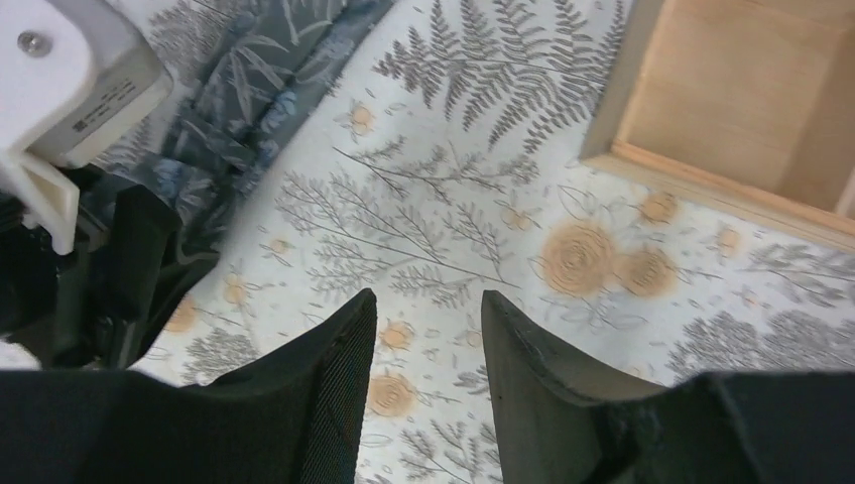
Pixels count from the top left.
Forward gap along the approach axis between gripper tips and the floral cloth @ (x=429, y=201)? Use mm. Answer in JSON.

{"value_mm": 107}

